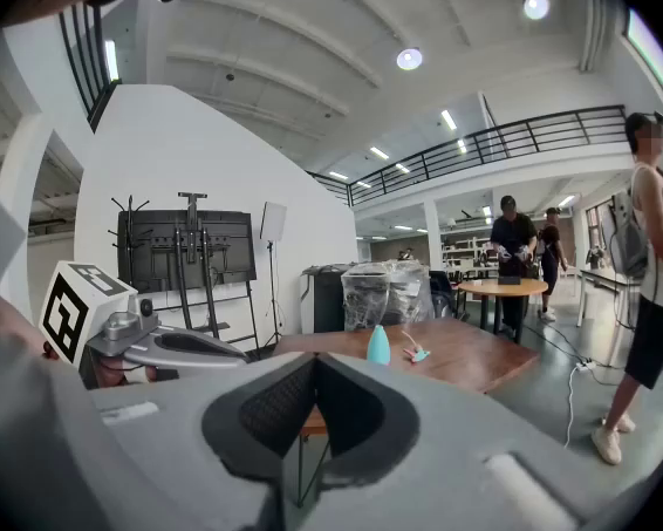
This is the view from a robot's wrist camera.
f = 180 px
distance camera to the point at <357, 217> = 5.36 m
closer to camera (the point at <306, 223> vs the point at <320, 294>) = The point at <320, 294>
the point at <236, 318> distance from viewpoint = 1.55 m
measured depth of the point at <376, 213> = 4.94 m
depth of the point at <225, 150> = 1.54 m
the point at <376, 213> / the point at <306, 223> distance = 3.19 m
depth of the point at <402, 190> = 4.17 m
